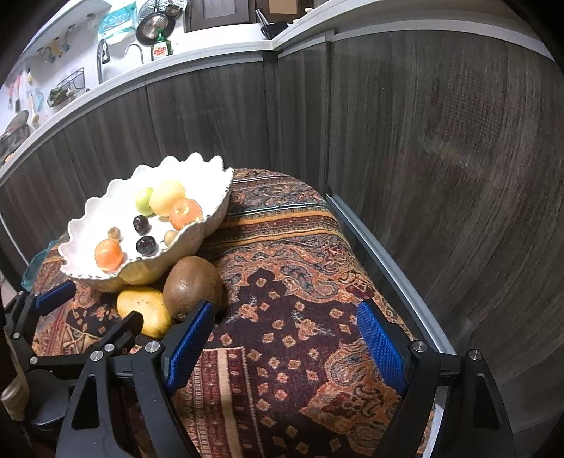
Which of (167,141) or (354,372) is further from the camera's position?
(167,141)

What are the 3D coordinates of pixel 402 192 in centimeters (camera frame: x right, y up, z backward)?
(14.8, 6.3, -24.3)

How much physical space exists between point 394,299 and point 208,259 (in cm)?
27.4

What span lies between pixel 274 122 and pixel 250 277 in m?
0.661

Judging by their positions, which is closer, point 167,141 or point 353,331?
point 353,331

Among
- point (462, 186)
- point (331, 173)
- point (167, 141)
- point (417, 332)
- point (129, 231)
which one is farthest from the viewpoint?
point (167, 141)

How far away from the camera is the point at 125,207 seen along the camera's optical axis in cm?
31.8

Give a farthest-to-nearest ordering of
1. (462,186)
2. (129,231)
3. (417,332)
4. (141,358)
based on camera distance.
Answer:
(129,231), (417,332), (462,186), (141,358)

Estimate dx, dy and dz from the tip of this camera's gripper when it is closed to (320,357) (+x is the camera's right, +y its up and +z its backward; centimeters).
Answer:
(2.7, -5.8, -3.0)

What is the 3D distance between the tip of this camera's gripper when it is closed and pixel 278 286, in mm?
87

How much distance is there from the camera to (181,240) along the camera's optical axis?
18.4cm

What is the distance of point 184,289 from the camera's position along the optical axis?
16.0 cm

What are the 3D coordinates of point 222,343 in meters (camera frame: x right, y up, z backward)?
(-0.055, -0.089, -0.172)

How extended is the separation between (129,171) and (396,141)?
2.760 feet

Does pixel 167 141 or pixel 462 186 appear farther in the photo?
pixel 167 141

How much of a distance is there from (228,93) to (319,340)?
29.04 inches

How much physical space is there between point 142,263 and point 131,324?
63 mm

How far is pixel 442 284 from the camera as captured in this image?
20.2 centimetres

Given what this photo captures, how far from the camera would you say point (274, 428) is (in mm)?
116

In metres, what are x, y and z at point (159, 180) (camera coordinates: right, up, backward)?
(-0.239, 0.115, -0.350)

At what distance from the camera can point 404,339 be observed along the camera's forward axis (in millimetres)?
75

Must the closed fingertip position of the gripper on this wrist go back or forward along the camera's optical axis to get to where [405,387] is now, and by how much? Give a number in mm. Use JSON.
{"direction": "back", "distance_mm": 74}

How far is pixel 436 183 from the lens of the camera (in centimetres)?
18.5

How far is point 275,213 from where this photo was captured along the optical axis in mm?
311

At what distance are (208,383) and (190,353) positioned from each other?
0.096 m

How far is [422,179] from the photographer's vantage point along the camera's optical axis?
0.671ft

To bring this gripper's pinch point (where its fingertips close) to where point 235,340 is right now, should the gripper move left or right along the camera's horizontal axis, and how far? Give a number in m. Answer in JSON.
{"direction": "left", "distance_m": 0.044}
